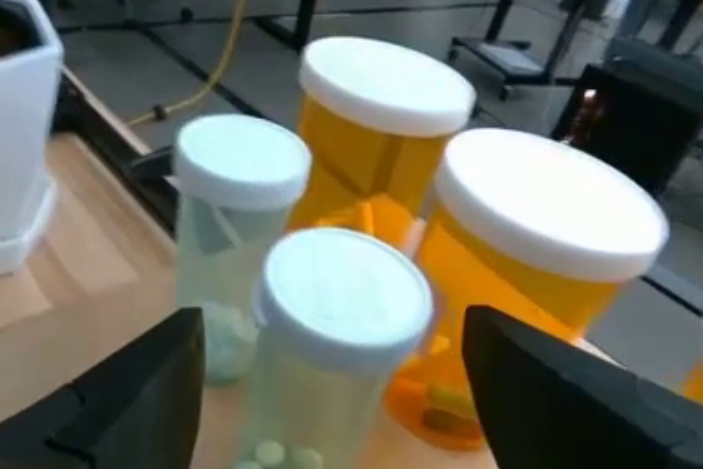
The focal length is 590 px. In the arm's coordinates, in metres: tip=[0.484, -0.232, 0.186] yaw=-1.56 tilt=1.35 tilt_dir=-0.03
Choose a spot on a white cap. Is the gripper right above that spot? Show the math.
White cap: pixel (378, 83)
Where the gripper would land: (345, 329)
Offset right in the image ≈ 0.007 m
Offset up in the image ≈ 0.060 m
Image right, in the arm's axes = (cos(yaw), sin(yaw)) = (cos(-1.56), sin(-1.56)) = (0.011, -1.000)
Image up, in the arm's axes = (-sin(yaw), cos(yaw)) = (1.000, 0.011)
Move = offset right × image right + offset up × image up = 0.007 × (0.011, -1.000) + 0.060 × (1.000, 0.011) = (0.060, -0.006) m
New position = tip + move = (0.484, -0.232) + (0.060, -0.006) = (0.544, -0.238) m
Distance to move = √(0.060² + (-0.006)²) = 0.060 m
Lined up (within 0.02 m)? 0.060 ≥ 0.02, so no
